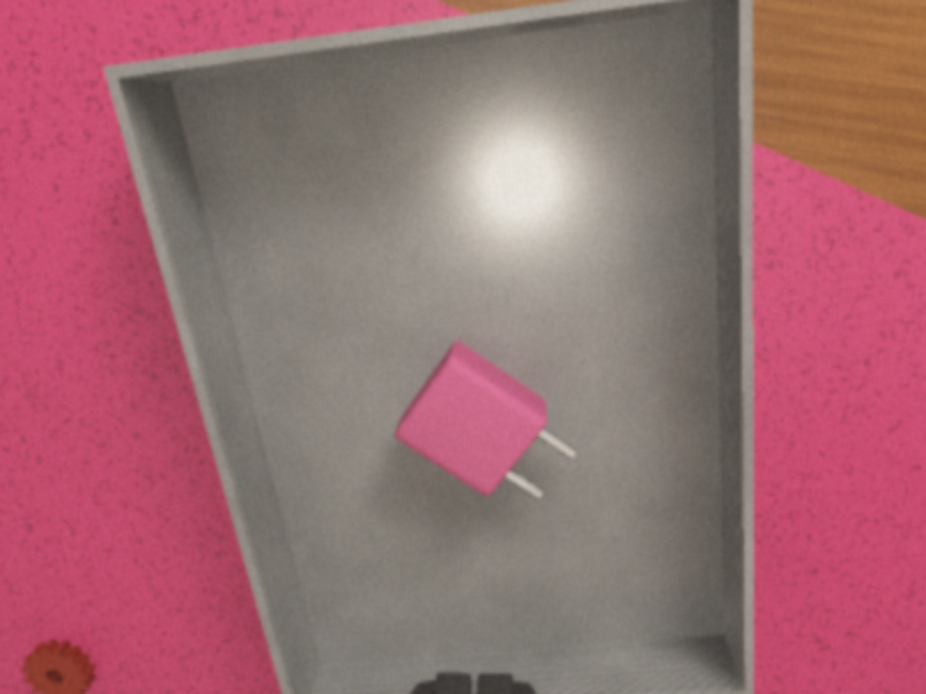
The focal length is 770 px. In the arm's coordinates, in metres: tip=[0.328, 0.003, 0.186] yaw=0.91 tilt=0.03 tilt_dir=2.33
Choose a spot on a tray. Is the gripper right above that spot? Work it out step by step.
Tray: at (513, 256)
Where the gripper would land: (503, 400)
Offset right in the image ≈ 0.003 m
Offset up in the image ≈ 0.042 m
Image right, in the arm's axes = (cos(yaw), sin(yaw)) = (cos(0.91), sin(0.91)) = (0.614, 0.790)
Image up, in the arm's axes = (-sin(yaw), cos(yaw)) = (-0.790, 0.614)
Move = offset right * image right + offset up * image up = 0.003 * (0.614, 0.790) + 0.042 * (-0.790, 0.614) = (-0.031, 0.028) m
Goal = tip + move = (0.328, 0.003) + (-0.031, 0.028) = (0.297, 0.031) m
Length of the move = sqrt((-0.031)^2 + 0.028^2) = 0.042 m
Lined up (within 0.02 m)? 0.042 >= 0.02, so no
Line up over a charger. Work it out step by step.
Charger: at (476, 421)
Where the gripper would land: (503, 400)
Offset right in the image ≈ -0.009 m
Offset up in the image ≈ -0.007 m
Image right, in the arm's axes = (cos(yaw), sin(yaw)) = (cos(0.91), sin(0.91)) = (0.614, 0.790)
Image up, in the arm's axes = (-sin(yaw), cos(yaw)) = (-0.790, 0.614)
Move = offset right * image right + offset up * image up = -0.009 * (0.614, 0.790) + (-0.007) * (-0.790, 0.614) = (0.000, -0.011) m
Goal = tip + move = (0.328, 0.003) + (0.000, -0.011) = (0.328, -0.008) m
Length of the move = sqrt(0.000^2 + (-0.011)^2) = 0.011 m
Lined up already (within 0.02 m)? 0.011 < 0.02, so yes
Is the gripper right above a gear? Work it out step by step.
Gear: at (58, 669)
Where the gripper would land: (503, 400)
Offset right in the image ≈ -0.184 m
Offset up in the image ≈ -0.123 m
Image right, in the arm's axes = (cos(yaw), sin(yaw)) = (cos(0.91), sin(0.91)) = (0.614, 0.790)
Image up, in the arm's axes = (-sin(yaw), cos(yaw)) = (-0.790, 0.614)
Move = offset right * image right + offset up * image up = -0.184 * (0.614, 0.790) + (-0.123) * (-0.790, 0.614) = (-0.016, -0.221) m
Goal = tip + move = (0.328, 0.003) + (-0.016, -0.221) = (0.312, -0.218) m
Length of the move = sqrt((-0.016)^2 + (-0.221)^2) = 0.222 m
Lined up (within 0.02 m)? 0.222 >= 0.02, so no
